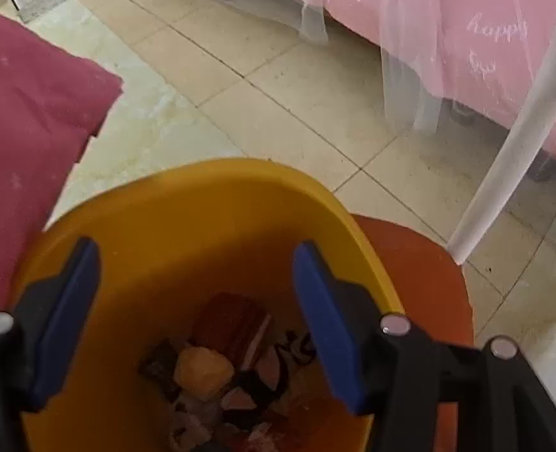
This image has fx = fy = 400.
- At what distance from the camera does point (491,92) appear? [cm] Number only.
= 71.3
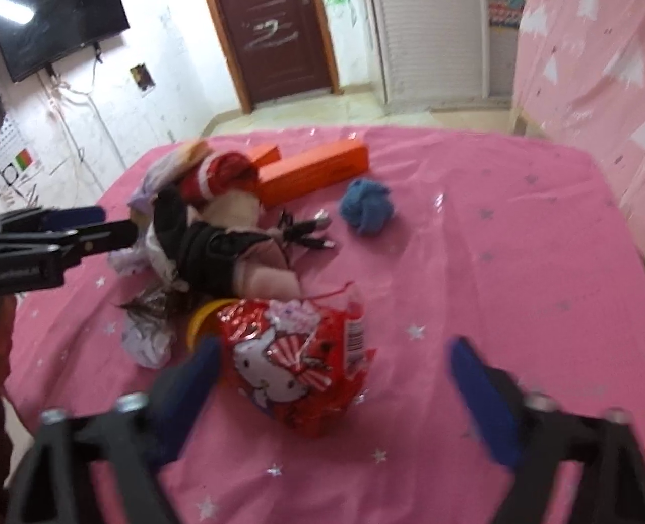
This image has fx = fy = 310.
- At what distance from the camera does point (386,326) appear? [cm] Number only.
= 15.0
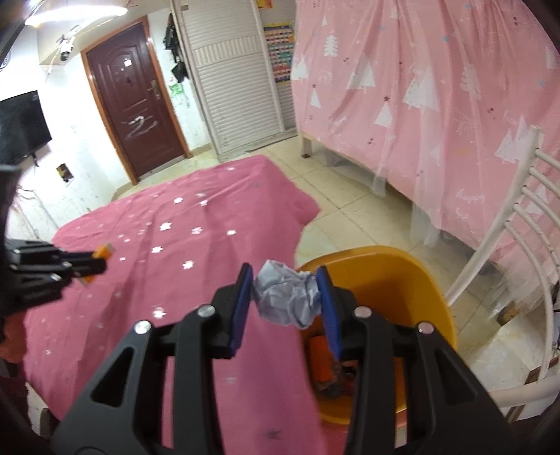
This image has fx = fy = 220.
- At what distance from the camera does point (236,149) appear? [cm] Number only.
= 216.1
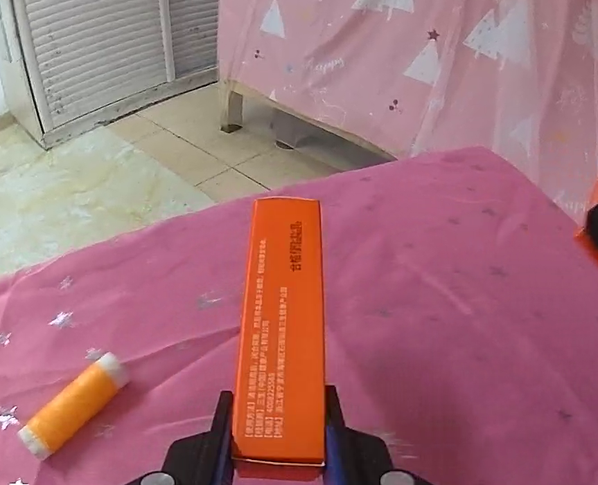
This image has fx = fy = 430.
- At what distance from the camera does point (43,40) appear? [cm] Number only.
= 148.8
